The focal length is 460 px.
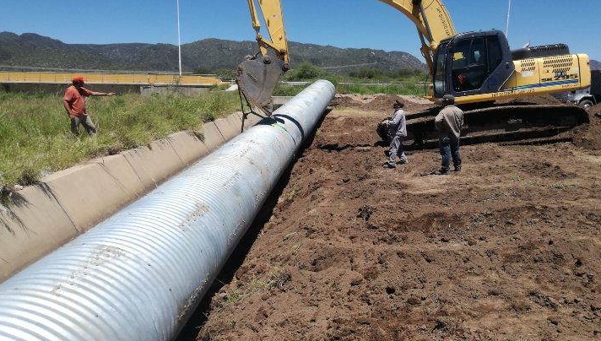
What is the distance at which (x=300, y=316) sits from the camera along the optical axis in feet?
12.8

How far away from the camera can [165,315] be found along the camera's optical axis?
3.07m

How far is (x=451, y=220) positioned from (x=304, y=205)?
247 cm

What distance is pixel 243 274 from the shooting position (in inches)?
204

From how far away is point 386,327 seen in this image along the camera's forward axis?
136 inches

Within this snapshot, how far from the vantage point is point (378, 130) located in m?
10.8

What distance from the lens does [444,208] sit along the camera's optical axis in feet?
19.8

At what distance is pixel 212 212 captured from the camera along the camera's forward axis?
4.31m

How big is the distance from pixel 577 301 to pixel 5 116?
28.7ft

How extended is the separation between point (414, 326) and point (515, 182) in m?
4.34

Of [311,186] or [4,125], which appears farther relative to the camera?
[311,186]

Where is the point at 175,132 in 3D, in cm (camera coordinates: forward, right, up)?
(953, -260, 80)

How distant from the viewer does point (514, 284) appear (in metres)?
3.90

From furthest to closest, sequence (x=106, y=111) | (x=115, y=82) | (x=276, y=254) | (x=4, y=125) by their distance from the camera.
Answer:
1. (x=115, y=82)
2. (x=106, y=111)
3. (x=4, y=125)
4. (x=276, y=254)

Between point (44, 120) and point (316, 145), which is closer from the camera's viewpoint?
point (44, 120)

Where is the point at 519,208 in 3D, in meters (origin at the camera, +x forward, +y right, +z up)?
(5.56, 2.67, -0.46)

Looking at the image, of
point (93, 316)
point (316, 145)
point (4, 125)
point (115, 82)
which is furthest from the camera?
point (115, 82)

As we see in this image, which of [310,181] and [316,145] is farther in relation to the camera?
[316,145]

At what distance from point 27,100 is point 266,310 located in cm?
1565

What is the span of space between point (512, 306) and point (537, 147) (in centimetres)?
720

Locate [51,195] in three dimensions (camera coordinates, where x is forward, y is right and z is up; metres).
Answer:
(5.29, -2.88, -0.29)

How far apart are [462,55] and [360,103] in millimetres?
10739

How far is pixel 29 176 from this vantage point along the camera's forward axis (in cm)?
515
